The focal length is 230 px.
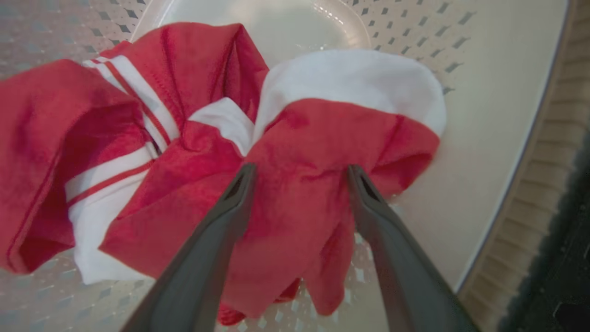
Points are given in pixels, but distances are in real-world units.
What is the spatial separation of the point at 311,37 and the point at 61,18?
18.9 centimetres

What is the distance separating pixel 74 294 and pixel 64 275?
18 mm

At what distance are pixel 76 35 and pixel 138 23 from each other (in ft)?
0.170

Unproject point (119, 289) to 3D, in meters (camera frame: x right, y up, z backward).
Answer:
(-0.126, -0.081, -0.154)

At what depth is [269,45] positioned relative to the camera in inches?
8.14

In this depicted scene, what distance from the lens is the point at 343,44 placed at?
0.193 meters

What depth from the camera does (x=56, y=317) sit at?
12.0 cm

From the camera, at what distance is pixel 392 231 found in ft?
0.245

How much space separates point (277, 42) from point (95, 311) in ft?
0.815

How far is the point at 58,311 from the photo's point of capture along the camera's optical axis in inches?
4.85

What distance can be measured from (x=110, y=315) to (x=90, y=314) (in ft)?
0.036

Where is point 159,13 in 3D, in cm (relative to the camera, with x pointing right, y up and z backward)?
(-12.2, 14.6, -19.3)

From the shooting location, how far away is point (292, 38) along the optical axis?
208 mm

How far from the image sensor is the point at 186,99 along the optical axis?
0.513 ft

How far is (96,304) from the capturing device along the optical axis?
0.454 ft

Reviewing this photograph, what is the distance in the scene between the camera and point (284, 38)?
0.208 meters

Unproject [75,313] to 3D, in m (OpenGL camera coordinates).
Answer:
(-0.134, -0.084, -0.127)
